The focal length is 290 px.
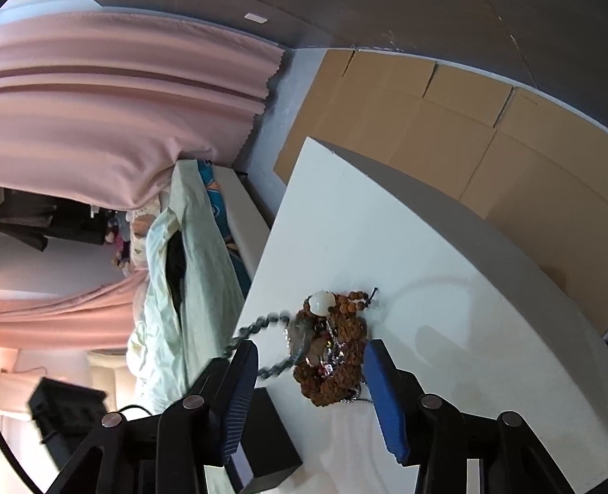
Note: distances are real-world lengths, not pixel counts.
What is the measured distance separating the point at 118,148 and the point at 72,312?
137.0 cm

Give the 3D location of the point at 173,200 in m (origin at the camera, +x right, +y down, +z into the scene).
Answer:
(-0.601, -0.224, 1.216)

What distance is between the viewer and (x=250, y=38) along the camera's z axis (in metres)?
1.20

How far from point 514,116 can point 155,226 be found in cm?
107.4

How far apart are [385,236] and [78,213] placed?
2.41 metres

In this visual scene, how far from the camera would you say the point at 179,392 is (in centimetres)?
80.0

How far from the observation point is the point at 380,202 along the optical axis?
19.1 centimetres

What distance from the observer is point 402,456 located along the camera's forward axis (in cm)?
6.1

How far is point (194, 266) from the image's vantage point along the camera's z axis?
0.76m

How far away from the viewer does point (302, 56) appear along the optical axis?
1.27 metres

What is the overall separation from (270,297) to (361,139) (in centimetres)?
70.4

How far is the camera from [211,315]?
0.61 meters

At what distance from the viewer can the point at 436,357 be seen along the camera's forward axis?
0.14m

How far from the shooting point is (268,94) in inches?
59.58

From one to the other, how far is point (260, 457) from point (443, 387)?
21.0 cm

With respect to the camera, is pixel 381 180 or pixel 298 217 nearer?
pixel 381 180

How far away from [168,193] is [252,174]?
0.52m

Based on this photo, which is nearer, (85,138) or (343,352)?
(343,352)

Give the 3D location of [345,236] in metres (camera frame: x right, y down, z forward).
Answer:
(0.032, -0.009, 0.222)

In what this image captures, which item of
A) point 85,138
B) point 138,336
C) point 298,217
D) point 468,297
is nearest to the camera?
point 468,297

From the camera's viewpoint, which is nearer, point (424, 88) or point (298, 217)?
point (298, 217)

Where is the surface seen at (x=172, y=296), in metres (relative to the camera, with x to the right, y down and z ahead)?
(-0.418, 0.148, 0.825)

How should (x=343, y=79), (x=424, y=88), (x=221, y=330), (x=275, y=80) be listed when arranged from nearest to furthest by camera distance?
(x=221, y=330)
(x=424, y=88)
(x=343, y=79)
(x=275, y=80)
